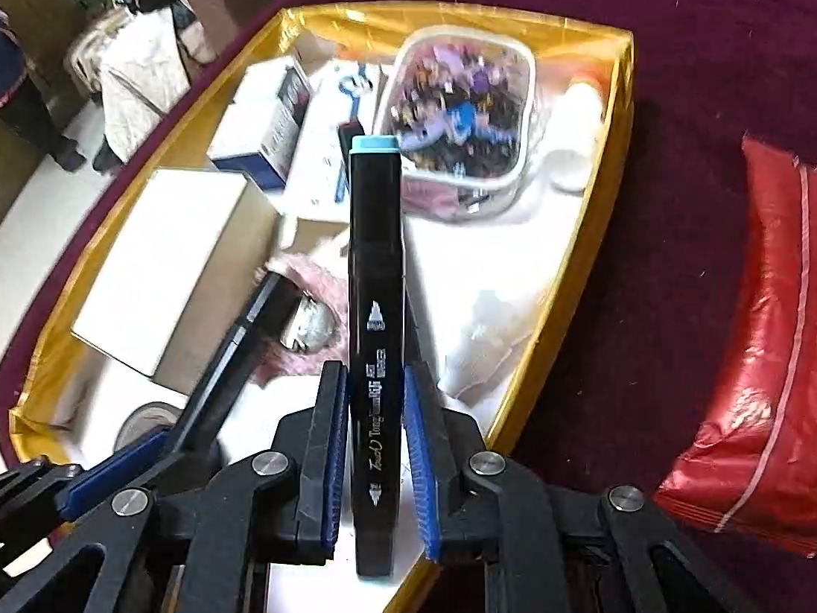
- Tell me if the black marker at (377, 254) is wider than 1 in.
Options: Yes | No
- No
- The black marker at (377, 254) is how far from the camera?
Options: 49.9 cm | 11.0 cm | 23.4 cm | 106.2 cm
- 11.0 cm
